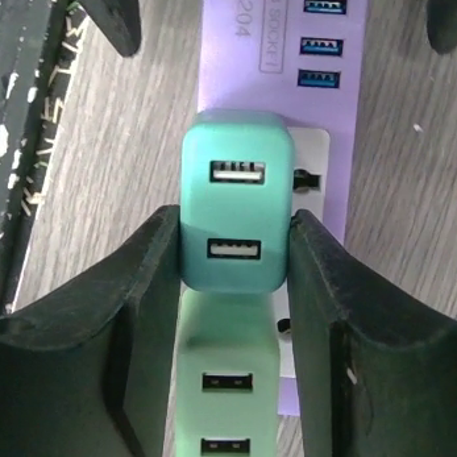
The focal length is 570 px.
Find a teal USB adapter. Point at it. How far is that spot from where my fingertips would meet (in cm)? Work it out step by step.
Where the fingertips would meet: at (231, 220), depth: about 14.9 cm
Teal USB adapter: at (236, 150), depth: about 12.9 cm
Ahead = object depth - fingertip depth = 12.9 - 14.9 = -2.0 cm
Right of the fingertips: about 0.1 cm
Down from the fingertips: about -1.8 cm
Distance = sqrt(ahead^2 + right^2 + down^2) = sqrt((-2.0)^2 + 0.1^2 + (-1.8)^2) = 2.7 cm
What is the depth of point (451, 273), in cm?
21.9
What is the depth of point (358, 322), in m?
0.074
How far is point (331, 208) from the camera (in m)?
0.182
